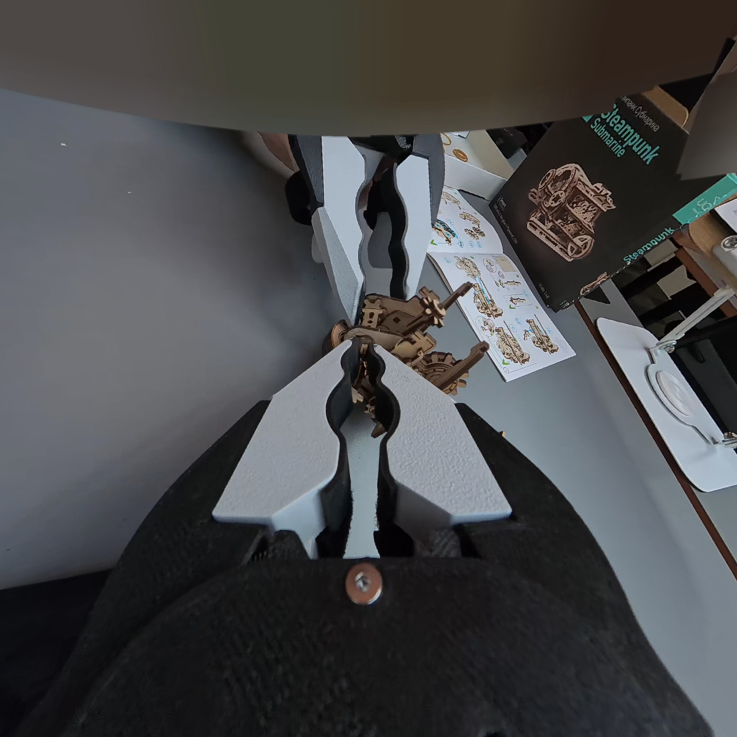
Q: Work out which of pixel 227,209 and pixel 89,344 is closer to the camera.
(a) pixel 89,344
(b) pixel 227,209
A: a
Q: Given pixel 681,212 and pixel 118,311, return the one closer to the camera.
(a) pixel 681,212
(b) pixel 118,311
A: b
Q: Let me know the depth of pixel 679,284.
(a) 6.107 m
(b) 3.011 m
A: b
Q: Please tell me the depth of pixel 581,496 as seen from the camera.
(a) 0.031 m
(b) 0.245 m
(c) 0.062 m
(d) 0.123 m
A: b
